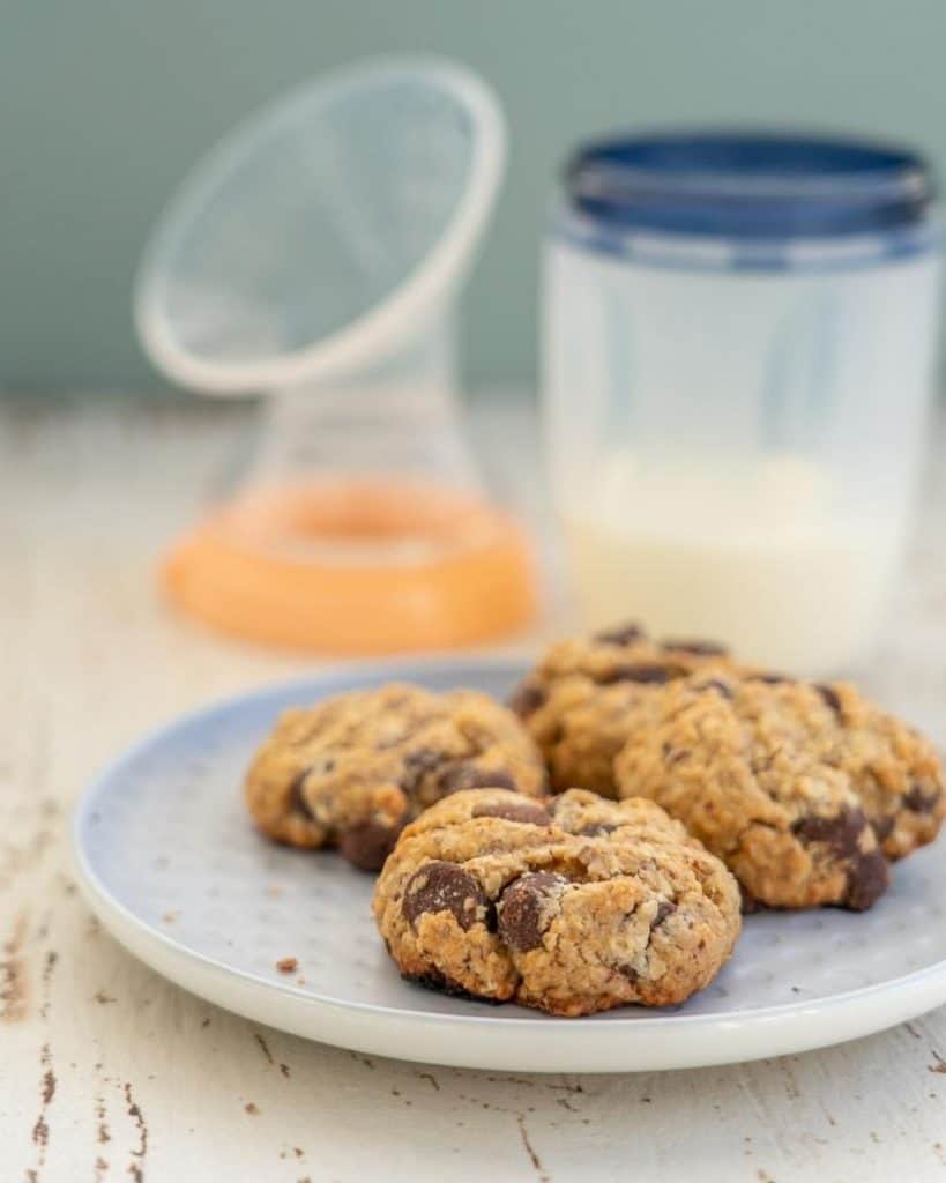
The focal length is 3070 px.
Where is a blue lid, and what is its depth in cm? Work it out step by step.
Pixel: (750, 184)
Edges: (565, 180), (931, 187)
Size in pixels = √((931 − 565)² + (187 − 180)²) = 366 px
Physical size ≈ 6.6 cm
Distance from the camera = focal length × physical size / size in pixels = 3070 × 6.6 / 366 = 55.4 cm
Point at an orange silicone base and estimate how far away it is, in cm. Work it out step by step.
Pixel: (356, 571)
Edges: (164, 567), (530, 571)
Size in pixels = √((530 − 164)² + (571 − 567)²) = 366 px
Physical size ≈ 7.2 cm
Distance from the camera = focal length × physical size / size in pixels = 3070 × 7.2 / 366 = 60.4 cm
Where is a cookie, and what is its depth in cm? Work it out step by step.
Pixel: (555, 902)
Edges: (378, 888), (739, 917)
Size in pixels = √((739 − 378)² + (917 − 888)²) = 362 px
Physical size ≈ 4.9 cm
Distance from the camera = focal length × physical size / size in pixels = 3070 × 4.9 / 362 = 41.6 cm
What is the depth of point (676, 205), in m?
0.548
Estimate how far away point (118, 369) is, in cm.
77.4
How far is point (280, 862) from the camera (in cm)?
45.8
